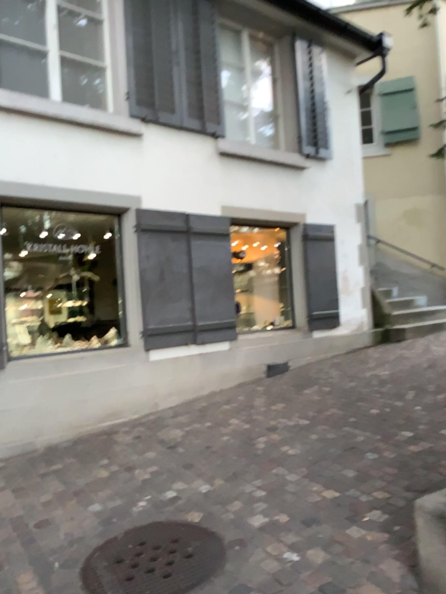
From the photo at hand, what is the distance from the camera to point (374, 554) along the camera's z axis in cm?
230

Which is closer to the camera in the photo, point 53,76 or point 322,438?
point 322,438

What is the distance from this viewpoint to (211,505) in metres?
2.94

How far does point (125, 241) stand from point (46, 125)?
4.12 ft

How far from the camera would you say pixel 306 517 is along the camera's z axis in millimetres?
2695

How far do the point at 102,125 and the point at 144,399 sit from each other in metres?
2.65

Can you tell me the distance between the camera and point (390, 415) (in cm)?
411

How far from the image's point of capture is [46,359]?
14.1 ft

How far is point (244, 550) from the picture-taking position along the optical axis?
2.41m

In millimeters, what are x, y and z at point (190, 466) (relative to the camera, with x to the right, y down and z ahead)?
(-226, 1263, 3545)

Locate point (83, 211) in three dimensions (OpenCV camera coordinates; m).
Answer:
(-1.34, -0.77, 4.80)

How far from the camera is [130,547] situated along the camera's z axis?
2533 mm

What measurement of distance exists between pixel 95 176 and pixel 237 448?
9.16 feet

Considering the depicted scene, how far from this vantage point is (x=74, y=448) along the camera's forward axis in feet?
13.5

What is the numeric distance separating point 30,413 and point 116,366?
0.88 meters

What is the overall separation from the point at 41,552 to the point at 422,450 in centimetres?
248

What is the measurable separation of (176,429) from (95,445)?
0.70 m

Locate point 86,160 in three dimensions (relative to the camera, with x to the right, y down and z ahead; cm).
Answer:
(-128, -123, 464)

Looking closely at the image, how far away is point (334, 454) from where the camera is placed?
3.51 meters
